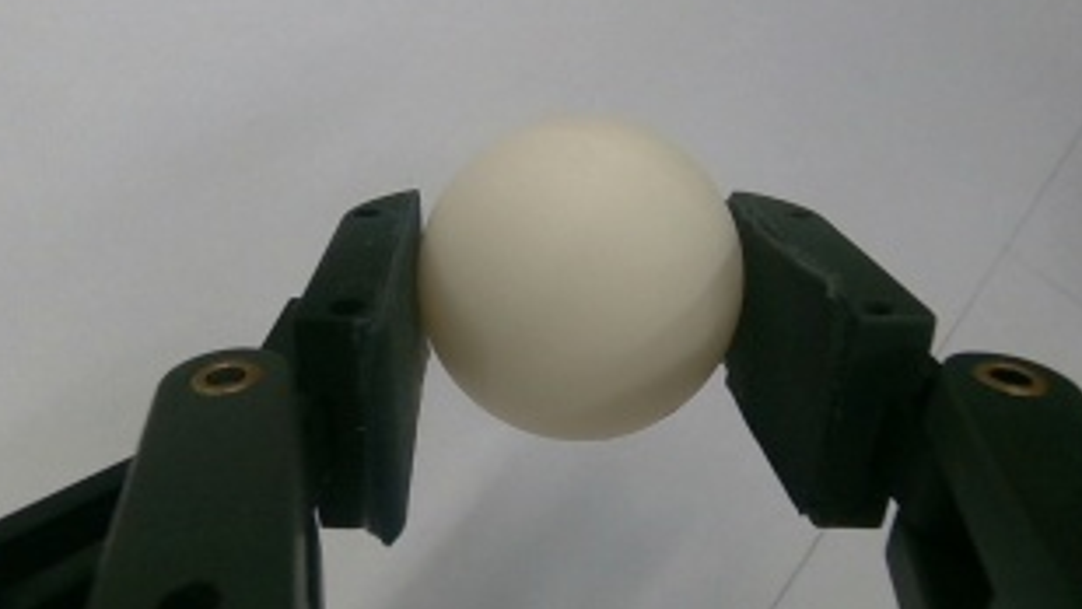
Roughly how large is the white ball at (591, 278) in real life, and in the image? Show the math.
Actual size: about 4.3 cm
Edges: (421, 278), (740, 278)
Size in the image = 740 - 421 = 319 px
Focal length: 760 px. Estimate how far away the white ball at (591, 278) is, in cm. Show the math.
Depth = focal length * actual size / size in the image = 760 * 4.3 / 319 = 10.2 cm
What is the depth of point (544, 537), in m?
0.166
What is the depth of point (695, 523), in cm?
17.2
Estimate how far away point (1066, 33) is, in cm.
27.7
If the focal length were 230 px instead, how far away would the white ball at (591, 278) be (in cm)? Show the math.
Depth = focal length * actual size / size in the image = 230 * 4.3 / 319 = 3.1 cm
